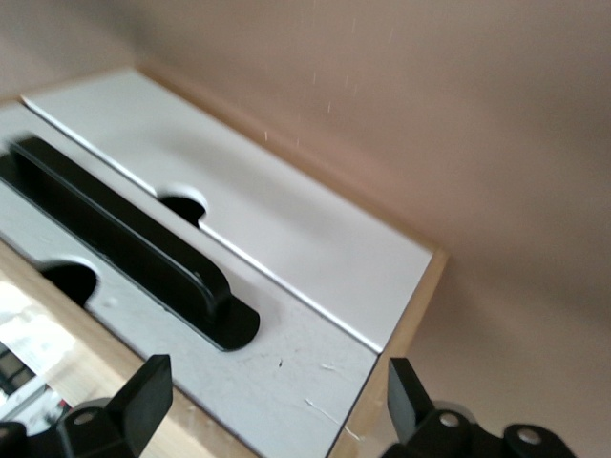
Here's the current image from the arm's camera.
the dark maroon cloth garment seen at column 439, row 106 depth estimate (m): not found
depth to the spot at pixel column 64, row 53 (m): 0.400
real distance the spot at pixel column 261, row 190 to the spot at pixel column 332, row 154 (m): 0.064
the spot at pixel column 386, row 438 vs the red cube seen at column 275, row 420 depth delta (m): red cube not visible
